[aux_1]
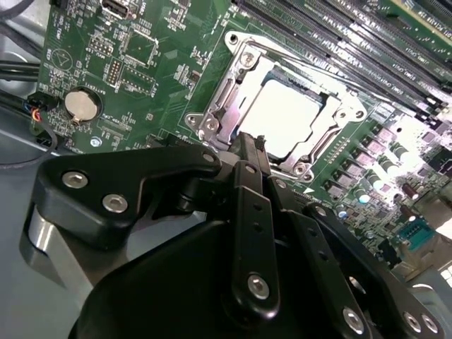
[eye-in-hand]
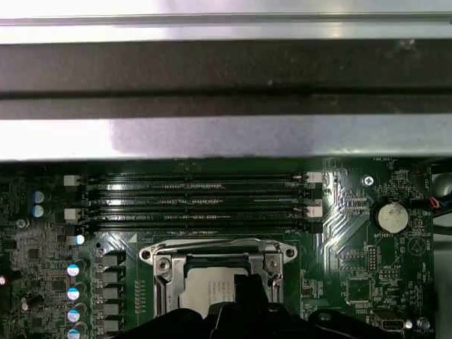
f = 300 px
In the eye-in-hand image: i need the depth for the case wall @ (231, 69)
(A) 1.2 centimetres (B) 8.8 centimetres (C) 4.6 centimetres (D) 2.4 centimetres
C
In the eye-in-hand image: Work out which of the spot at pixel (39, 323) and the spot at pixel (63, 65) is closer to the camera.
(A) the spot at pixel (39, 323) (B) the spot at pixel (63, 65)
B
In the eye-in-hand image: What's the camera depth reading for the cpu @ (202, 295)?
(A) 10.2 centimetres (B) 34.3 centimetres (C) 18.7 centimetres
C
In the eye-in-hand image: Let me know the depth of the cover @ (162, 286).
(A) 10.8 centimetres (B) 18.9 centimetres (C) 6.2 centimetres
B
